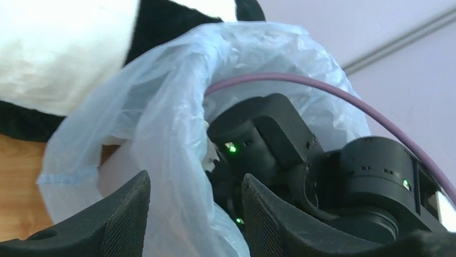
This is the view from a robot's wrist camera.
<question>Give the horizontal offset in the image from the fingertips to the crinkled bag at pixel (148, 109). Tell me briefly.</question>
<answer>About 3.0cm to the left, I think.</answer>
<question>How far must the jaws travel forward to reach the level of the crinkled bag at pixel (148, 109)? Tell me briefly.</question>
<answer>Around 5.6cm to go.</answer>
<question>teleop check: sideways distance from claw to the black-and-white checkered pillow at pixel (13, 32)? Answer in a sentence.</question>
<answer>My estimate is 14.9cm to the left.</answer>
